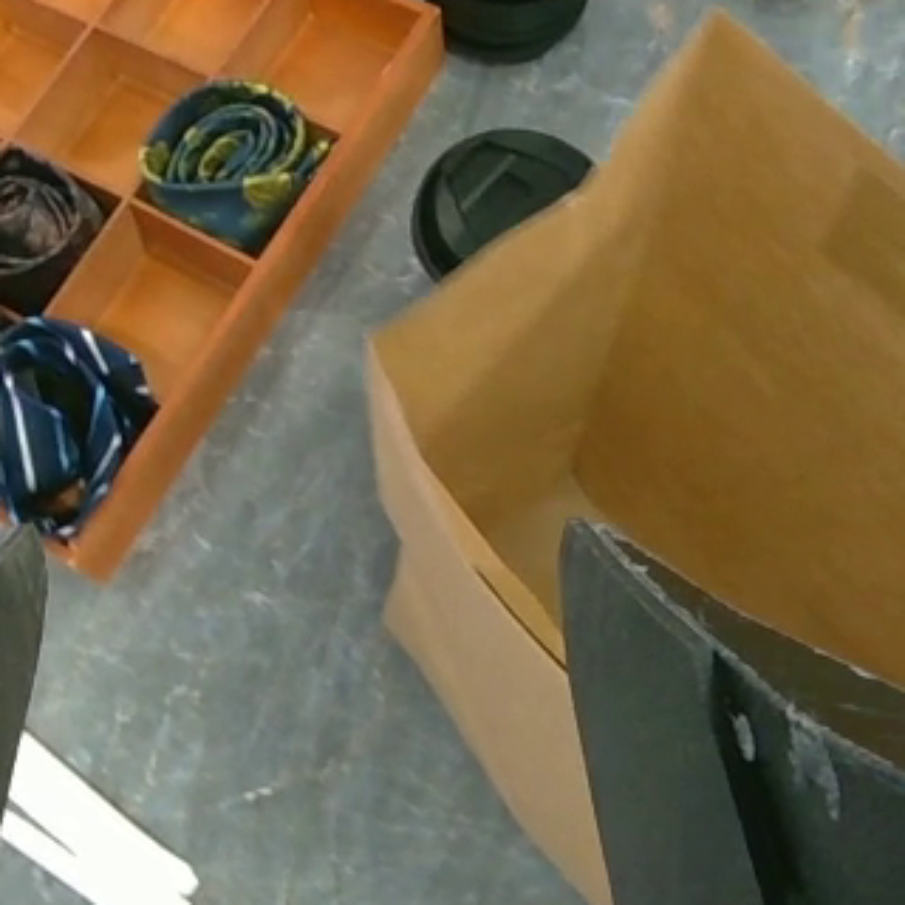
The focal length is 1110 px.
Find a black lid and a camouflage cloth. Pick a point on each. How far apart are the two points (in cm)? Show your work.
Black lid: pixel (499, 176), depth ≈ 48.0 cm
Camouflage cloth: pixel (233, 154), depth ≈ 57.5 cm
Difference across the image ≈ 12.6 cm
Depth difference = 57.5 - 48.0 = 9.5 cm
Distance = √(difference across the image² + depth difference²) = √(12.6² + 9.5²) = 15.8 cm
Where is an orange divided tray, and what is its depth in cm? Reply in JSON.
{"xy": [114, 1], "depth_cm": 62.7}
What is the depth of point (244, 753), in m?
0.52
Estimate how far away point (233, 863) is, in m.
0.51
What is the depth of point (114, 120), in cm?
64.7
